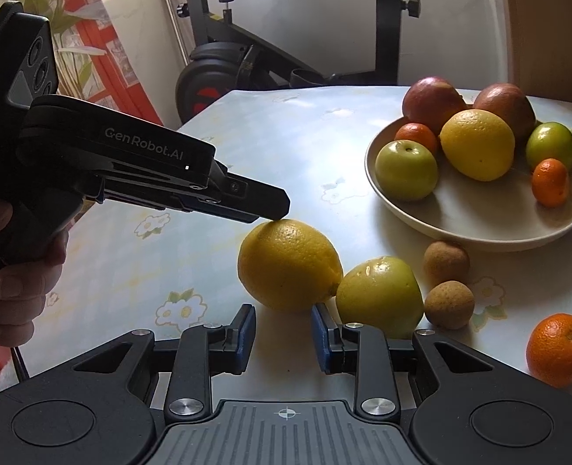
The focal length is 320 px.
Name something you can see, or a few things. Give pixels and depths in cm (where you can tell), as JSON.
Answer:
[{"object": "beige bowl", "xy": [473, 234]}, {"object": "exercise bike", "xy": [254, 59], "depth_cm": 85.6}, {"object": "yellow-green apple", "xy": [379, 296], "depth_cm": 13.0}, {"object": "tangerine", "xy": [558, 348]}]

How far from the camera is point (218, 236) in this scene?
11.24 inches

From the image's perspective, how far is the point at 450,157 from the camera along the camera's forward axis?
22.6cm

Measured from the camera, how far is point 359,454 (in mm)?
44

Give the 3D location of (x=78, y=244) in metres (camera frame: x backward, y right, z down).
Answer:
(-0.361, -0.266, 0.015)

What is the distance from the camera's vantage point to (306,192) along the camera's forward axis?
0.967 ft

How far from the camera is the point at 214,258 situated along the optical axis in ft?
0.87

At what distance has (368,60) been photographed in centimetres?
97.8

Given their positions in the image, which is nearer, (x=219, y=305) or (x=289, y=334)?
(x=289, y=334)

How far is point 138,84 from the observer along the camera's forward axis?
77.3 cm

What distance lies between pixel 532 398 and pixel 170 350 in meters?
0.09

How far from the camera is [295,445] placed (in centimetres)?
4.7

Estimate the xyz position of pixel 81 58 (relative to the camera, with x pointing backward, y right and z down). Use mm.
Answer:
(-608, -503, -430)

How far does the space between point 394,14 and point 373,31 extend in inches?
12.53

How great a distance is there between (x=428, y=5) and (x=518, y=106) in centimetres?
83.3

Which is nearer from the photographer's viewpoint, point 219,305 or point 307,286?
point 307,286

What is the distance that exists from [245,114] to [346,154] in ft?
0.78

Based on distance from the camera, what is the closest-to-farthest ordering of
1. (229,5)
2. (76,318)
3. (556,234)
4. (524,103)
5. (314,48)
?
(556,234)
(524,103)
(76,318)
(229,5)
(314,48)
